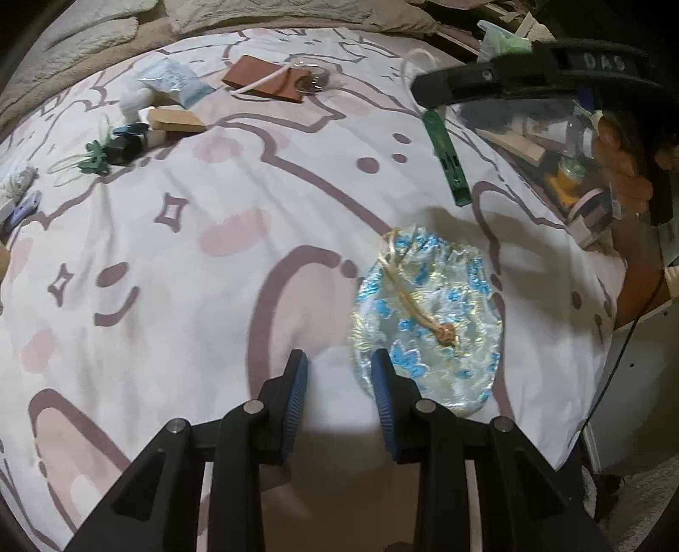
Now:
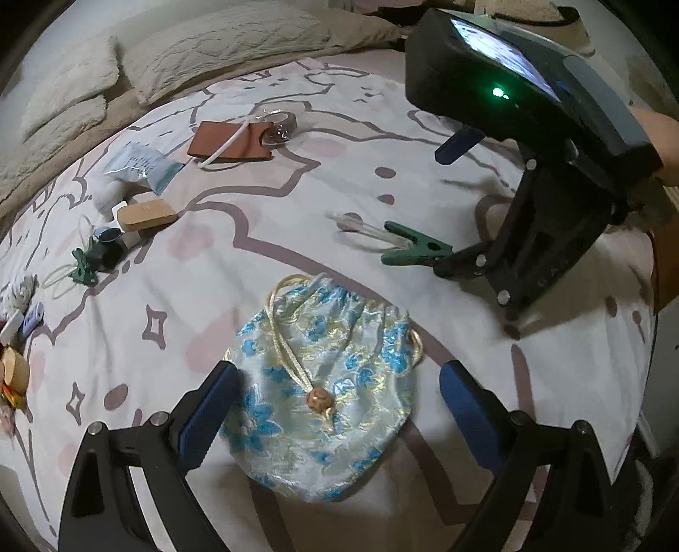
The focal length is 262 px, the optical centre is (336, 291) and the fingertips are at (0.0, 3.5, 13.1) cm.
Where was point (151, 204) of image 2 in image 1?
[181, 113]
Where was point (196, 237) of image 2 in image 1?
[224, 147]
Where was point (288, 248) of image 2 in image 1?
[312, 172]
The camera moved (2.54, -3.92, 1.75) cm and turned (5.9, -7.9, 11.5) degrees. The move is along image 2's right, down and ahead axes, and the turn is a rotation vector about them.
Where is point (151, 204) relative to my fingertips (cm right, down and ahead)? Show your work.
In image 1: (181, 113)
Lens distortion: too large to triangulate
Depth ~ 19.7 cm
Right of the camera ~ -18.0 cm
Down from the camera ~ -8.5 cm
From the fingertips = (right, down, depth) - fingertips = (-18.0, -8.5, 19.7) - (0.0, 3.5, 13.1) = (-18.0, -12.0, 6.6) cm
Between the fingers? no
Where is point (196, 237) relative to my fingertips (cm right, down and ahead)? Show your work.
In image 1: (224, 147)
Lens distortion: too large to triangulate
Depth ~ 18.7 cm
Right of the camera ~ -11.4 cm
Down from the camera ~ -4.4 cm
From the fingertips = (right, down, depth) - fingertips = (-11.4, -4.4, 18.7) - (0.0, 3.5, 13.1) = (-11.4, -7.9, 5.6) cm
Between the fingers? no
